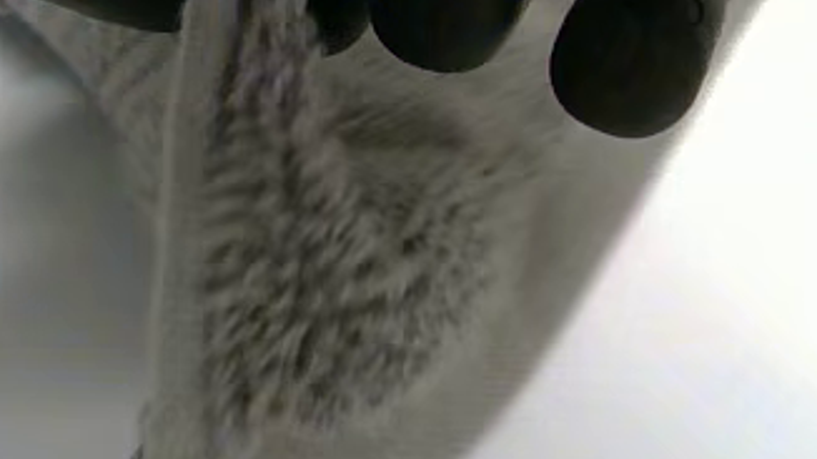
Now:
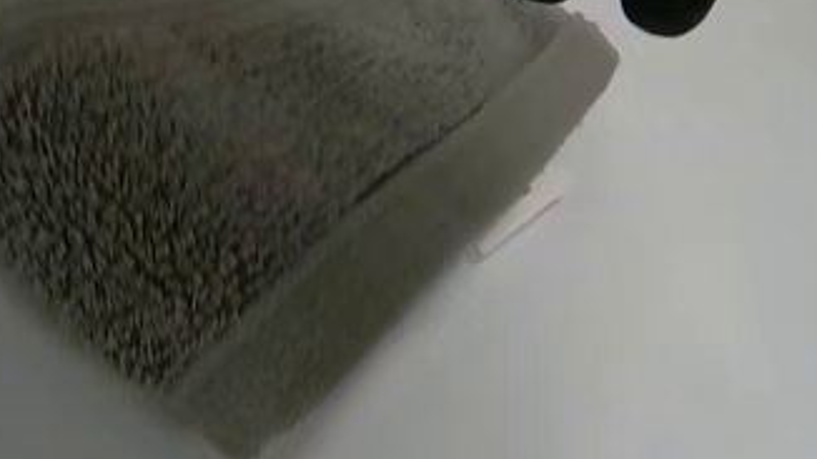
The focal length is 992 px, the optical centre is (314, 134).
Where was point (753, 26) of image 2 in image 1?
out of view
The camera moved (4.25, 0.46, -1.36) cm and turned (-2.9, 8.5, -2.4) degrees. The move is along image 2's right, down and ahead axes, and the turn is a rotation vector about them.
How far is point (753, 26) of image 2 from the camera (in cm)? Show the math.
Same point in image 1: out of view, so can't triangulate
Depth: about 44.4 cm
